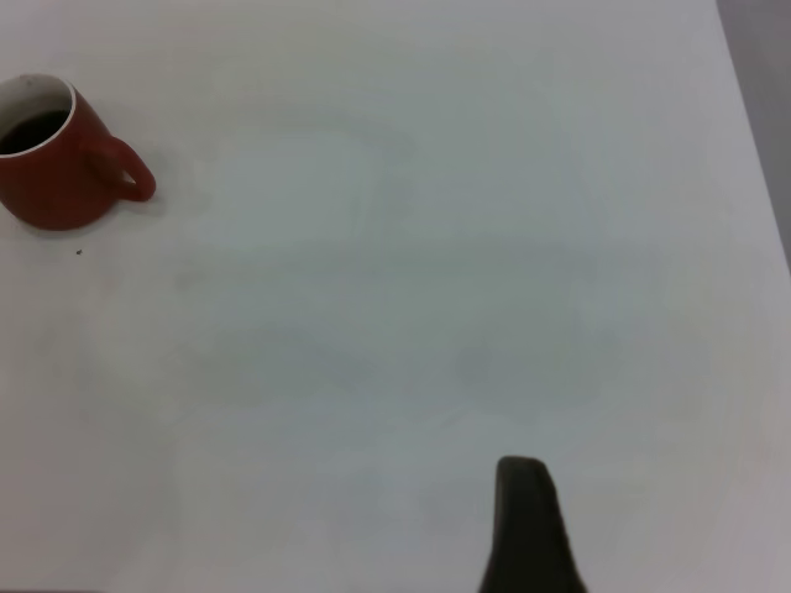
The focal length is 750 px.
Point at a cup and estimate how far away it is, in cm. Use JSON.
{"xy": [64, 166], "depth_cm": 52.3}
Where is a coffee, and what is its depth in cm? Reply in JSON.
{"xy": [33, 130], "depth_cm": 56.4}
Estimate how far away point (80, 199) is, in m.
0.55
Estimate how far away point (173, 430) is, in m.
0.50
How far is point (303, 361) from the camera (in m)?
0.52
